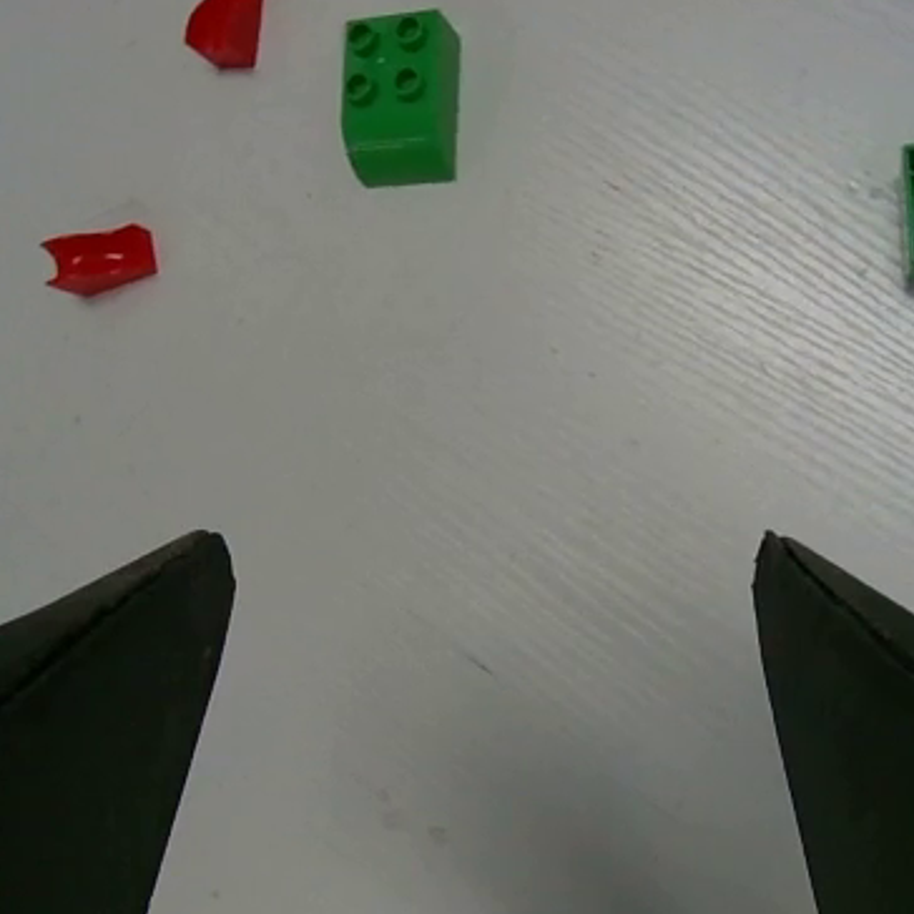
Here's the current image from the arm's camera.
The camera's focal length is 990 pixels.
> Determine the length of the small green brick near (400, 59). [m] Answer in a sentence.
At its longest, the small green brick near (400, 59) measures roughly 0.051 meters.
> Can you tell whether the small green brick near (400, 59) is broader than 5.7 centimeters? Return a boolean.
false
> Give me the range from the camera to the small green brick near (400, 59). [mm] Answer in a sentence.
From where the picture was taken, the small green brick near (400, 59) is about 299 millimeters away.
